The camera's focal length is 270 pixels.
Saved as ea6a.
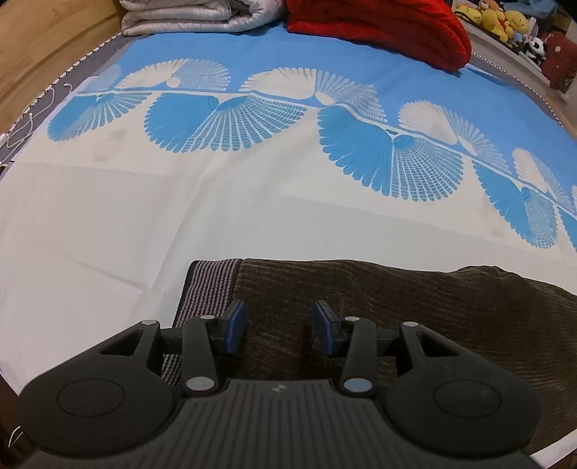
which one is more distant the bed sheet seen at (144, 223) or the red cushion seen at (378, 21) The red cushion.
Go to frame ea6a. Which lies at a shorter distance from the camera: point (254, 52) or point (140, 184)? Point (140, 184).
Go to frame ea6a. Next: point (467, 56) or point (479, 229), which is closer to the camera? Point (479, 229).
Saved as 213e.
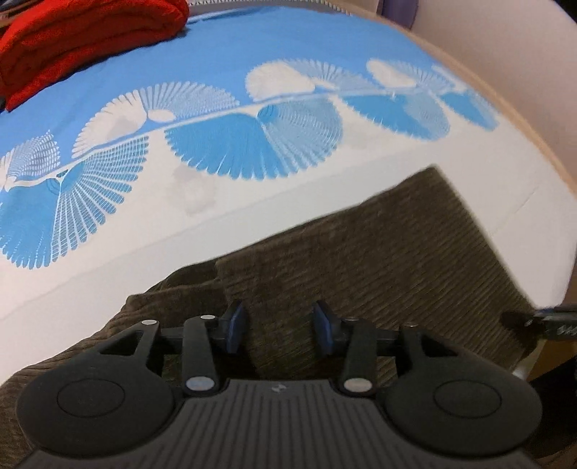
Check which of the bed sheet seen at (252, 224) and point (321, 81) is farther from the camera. Point (321, 81).
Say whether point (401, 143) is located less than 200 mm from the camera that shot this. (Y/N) N.
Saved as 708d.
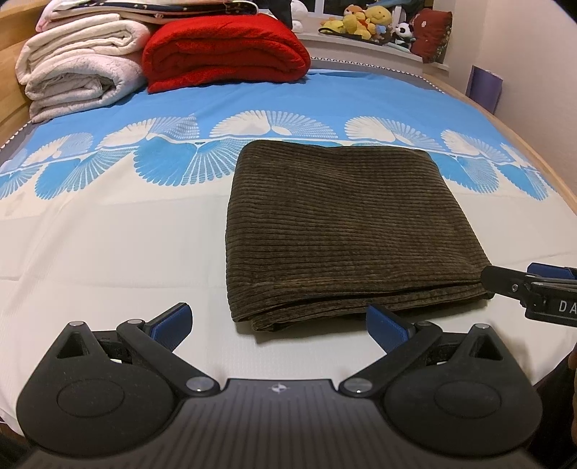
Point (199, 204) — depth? 378 mm.
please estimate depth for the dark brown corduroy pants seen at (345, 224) 290 mm.
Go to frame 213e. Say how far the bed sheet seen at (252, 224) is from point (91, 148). 272 mm.
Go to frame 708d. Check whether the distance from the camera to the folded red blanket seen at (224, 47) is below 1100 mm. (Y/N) Y.
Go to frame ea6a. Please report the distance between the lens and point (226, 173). 319 mm.
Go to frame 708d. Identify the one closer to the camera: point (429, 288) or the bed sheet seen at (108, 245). Point (429, 288).
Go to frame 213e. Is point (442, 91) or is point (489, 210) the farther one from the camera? Point (442, 91).
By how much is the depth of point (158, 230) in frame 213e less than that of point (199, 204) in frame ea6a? 50 mm.
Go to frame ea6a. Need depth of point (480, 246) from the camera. 297 mm.
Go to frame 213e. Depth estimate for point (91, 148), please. 296 mm.
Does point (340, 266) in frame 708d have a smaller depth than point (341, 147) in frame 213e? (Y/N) Y.
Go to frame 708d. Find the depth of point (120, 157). 468 mm.
